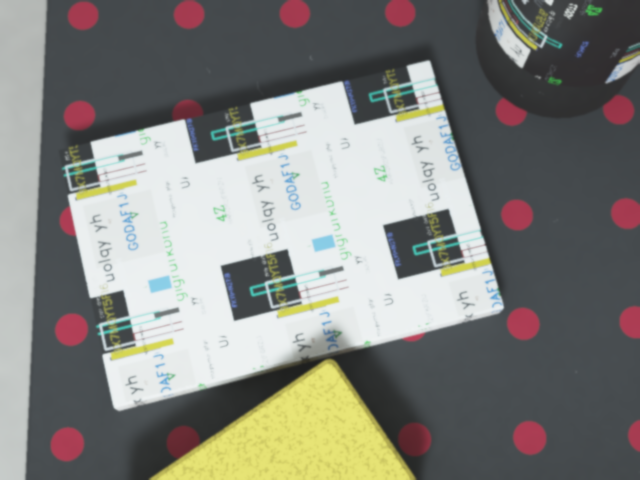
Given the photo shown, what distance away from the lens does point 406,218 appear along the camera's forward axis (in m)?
0.52

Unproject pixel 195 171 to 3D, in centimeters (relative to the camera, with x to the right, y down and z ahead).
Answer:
(-5.6, -3.1, 51.9)

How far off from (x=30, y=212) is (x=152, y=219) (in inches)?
33.62

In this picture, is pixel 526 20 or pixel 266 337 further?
pixel 266 337

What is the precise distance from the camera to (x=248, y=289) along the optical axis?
50.7cm

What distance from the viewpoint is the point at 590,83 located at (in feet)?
1.63

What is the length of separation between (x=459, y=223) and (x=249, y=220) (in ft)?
0.30

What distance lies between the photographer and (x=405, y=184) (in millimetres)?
518

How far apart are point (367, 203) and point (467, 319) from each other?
2.67 inches

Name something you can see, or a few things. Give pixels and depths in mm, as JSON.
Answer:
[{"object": "book", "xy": [276, 234], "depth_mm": 513}]

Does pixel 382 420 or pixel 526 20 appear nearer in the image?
pixel 526 20

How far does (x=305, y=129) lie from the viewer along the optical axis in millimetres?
524

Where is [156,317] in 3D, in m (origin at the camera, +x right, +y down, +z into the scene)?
(-0.071, 0.034, 0.503)

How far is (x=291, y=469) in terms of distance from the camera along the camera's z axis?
468 mm

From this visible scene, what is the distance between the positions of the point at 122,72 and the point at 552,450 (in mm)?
261

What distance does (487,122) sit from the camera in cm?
54.0

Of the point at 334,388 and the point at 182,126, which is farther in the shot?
the point at 182,126

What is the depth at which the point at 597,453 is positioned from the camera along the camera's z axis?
1.652 feet
